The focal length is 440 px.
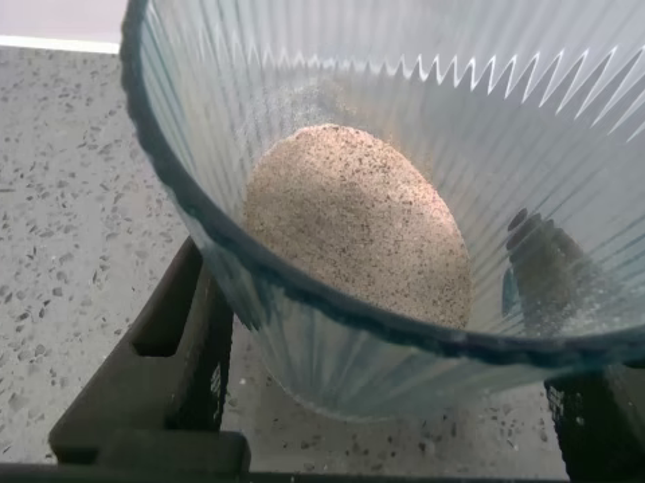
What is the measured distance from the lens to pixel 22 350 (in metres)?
0.16

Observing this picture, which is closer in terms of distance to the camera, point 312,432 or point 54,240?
point 312,432

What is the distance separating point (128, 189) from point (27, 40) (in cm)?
11.1

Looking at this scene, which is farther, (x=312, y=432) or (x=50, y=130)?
(x=50, y=130)

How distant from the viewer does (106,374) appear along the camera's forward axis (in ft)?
0.24

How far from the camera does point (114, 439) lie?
0.06m

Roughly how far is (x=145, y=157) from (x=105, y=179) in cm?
2.0

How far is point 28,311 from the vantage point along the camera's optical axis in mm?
166

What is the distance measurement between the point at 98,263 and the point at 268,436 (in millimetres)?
96

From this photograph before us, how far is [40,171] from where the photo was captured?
19.6 cm

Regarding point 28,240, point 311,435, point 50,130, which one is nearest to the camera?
point 311,435

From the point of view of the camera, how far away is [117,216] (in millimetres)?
190

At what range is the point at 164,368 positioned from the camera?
7.6 centimetres

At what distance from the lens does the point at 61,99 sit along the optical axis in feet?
0.71

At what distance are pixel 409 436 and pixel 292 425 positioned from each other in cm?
4.4

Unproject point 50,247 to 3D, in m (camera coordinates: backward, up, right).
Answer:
(-0.180, -0.002, -0.109)

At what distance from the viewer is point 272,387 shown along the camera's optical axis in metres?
0.16

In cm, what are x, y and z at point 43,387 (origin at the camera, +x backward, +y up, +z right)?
(-15.4, -5.1, -9.6)

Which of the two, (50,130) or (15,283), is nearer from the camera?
(15,283)

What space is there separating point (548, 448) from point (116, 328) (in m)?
0.17

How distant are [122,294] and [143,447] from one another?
12.4 cm

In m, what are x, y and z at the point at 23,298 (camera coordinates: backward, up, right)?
(-0.169, -0.022, -0.112)

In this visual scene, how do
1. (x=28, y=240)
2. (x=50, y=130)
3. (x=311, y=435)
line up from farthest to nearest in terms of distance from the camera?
(x=50, y=130) → (x=28, y=240) → (x=311, y=435)
